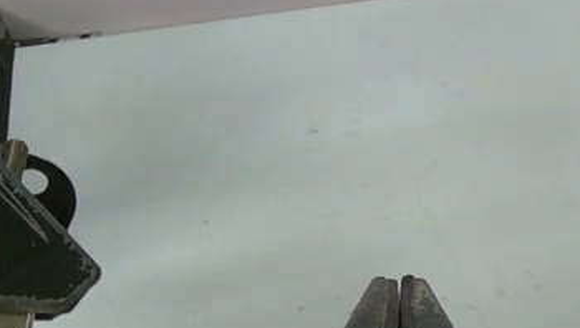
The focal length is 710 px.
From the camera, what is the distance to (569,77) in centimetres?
62.3

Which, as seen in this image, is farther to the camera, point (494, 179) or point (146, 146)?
point (146, 146)

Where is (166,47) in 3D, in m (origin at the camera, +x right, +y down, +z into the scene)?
(-0.110, -0.106, 0.688)

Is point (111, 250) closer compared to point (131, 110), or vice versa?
point (111, 250)

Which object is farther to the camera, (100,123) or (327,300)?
(100,123)

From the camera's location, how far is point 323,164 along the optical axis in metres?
0.568

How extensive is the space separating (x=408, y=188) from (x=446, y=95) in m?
0.115

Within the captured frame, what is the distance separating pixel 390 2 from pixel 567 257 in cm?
33.7

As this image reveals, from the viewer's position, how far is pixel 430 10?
70.4 centimetres

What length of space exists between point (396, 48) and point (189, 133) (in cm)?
20.7

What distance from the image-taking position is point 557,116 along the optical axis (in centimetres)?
58.8

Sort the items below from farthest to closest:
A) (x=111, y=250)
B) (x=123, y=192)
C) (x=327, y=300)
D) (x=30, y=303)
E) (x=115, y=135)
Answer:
(x=115, y=135)
(x=123, y=192)
(x=111, y=250)
(x=327, y=300)
(x=30, y=303)

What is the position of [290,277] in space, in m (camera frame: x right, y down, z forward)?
(0.002, 0.079, 0.496)

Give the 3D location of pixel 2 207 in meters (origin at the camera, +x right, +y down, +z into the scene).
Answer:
(-0.058, 0.009, 0.156)

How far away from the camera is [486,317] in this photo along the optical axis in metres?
0.460

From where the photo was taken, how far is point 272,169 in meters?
0.568

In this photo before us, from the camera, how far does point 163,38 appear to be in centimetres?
69.7

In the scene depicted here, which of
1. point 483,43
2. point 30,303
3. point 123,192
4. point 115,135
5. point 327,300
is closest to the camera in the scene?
point 30,303

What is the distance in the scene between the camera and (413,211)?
0.528m

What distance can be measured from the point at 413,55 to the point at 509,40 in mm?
96

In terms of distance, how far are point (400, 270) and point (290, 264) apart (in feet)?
0.252

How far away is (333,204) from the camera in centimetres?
53.9
